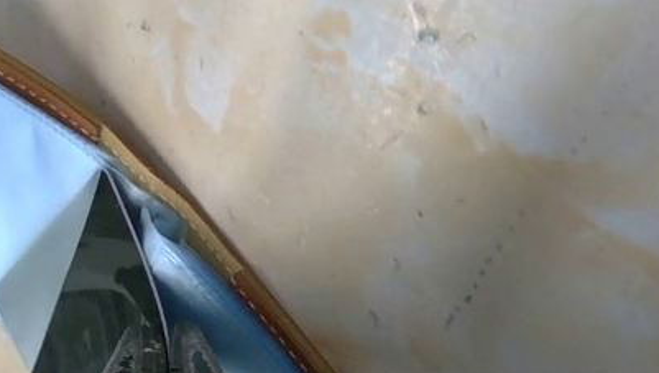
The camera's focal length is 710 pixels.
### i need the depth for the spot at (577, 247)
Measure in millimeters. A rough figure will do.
96 millimetres.

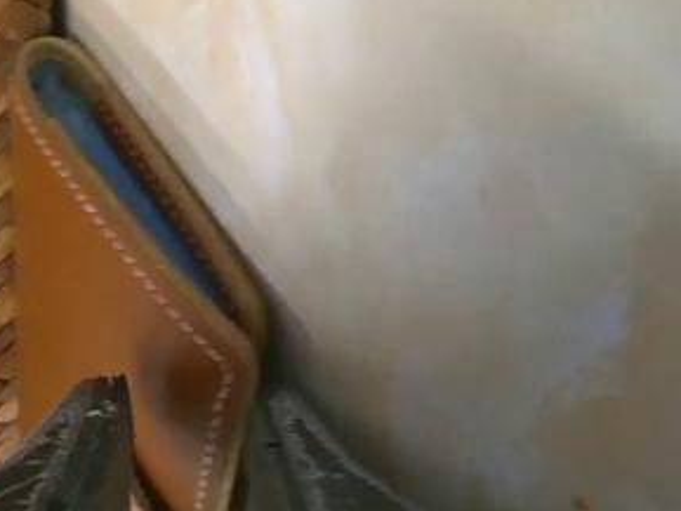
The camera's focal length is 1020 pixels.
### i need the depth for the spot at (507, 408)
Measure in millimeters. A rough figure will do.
107 millimetres.

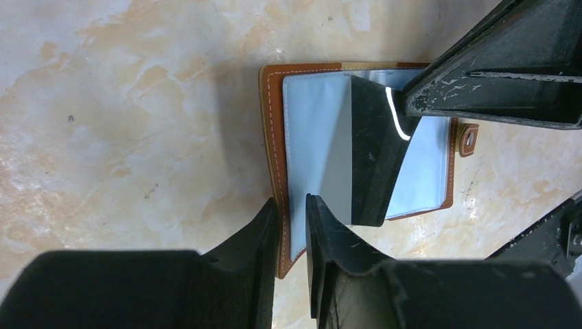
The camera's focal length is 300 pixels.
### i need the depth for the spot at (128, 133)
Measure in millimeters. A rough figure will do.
131 millimetres.

